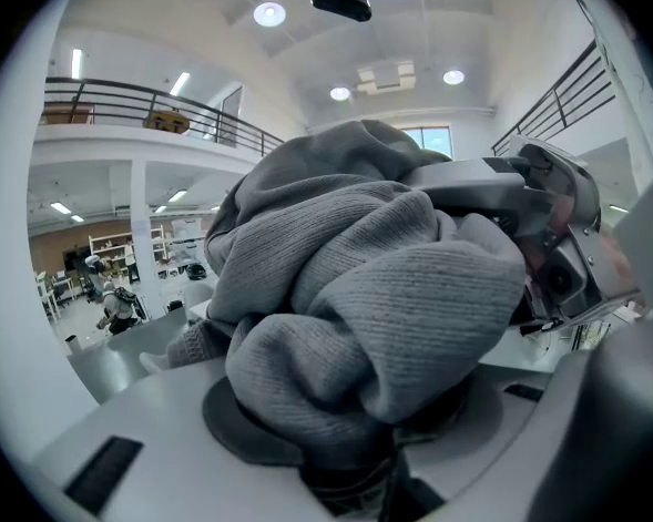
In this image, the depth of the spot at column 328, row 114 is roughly 483.3 cm.
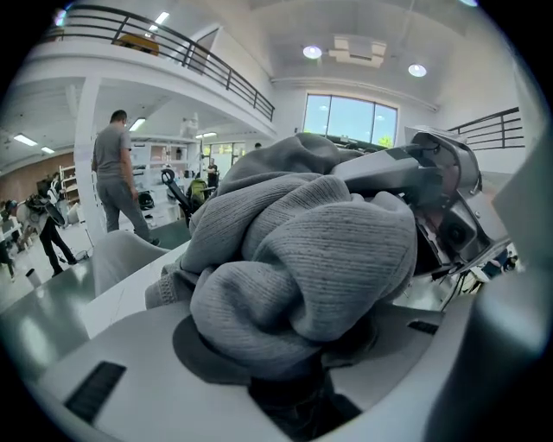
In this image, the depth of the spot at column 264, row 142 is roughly 498.9 cm.
